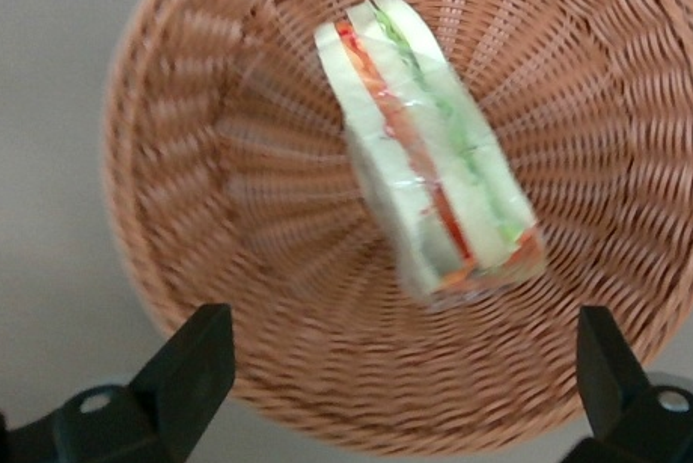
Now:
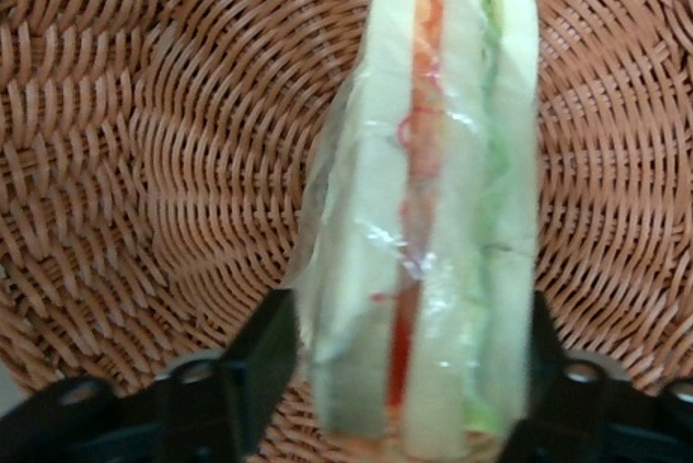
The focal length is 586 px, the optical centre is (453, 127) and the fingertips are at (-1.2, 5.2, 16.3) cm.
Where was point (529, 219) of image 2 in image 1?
[484, 130]
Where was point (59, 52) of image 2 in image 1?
[170, 157]
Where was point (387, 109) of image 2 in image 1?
[372, 125]
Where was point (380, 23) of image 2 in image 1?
[338, 85]
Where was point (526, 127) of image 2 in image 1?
[452, 84]
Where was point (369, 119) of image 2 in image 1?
[366, 136]
